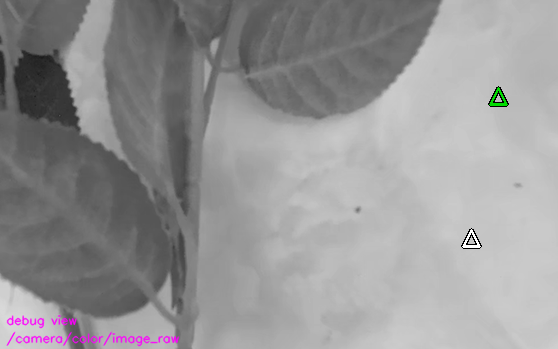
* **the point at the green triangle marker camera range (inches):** 4.6
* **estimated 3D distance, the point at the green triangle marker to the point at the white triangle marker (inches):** 1.4
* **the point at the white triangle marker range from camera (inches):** 4.6
